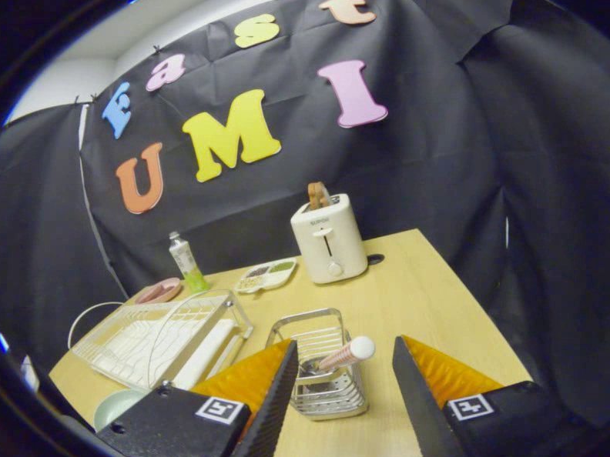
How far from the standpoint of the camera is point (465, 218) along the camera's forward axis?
68.0cm

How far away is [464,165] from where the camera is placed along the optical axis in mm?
637

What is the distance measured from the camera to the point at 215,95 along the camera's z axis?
73.5cm

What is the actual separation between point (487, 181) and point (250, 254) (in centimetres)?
85.9

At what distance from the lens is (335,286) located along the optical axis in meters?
0.475

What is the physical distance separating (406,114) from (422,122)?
0.191 feet

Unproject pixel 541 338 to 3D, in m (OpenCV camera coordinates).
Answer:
(0.767, 0.415, 0.446)

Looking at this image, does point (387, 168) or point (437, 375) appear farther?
point (387, 168)

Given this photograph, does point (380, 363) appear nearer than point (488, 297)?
Yes

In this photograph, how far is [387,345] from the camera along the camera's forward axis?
9.97 inches

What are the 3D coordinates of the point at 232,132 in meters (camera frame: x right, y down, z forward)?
(-0.260, -0.375, 0.766)

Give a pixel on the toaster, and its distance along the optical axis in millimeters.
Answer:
(330,237), 455 millimeters

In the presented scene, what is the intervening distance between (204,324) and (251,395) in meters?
0.260

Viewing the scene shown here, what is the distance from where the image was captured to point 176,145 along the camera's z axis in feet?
2.656

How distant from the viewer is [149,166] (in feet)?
2.788

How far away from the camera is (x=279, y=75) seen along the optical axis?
682 mm

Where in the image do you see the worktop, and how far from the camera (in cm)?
(386, 285), 41.0 cm

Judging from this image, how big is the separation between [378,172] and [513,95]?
502 millimetres

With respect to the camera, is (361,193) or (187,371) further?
(361,193)
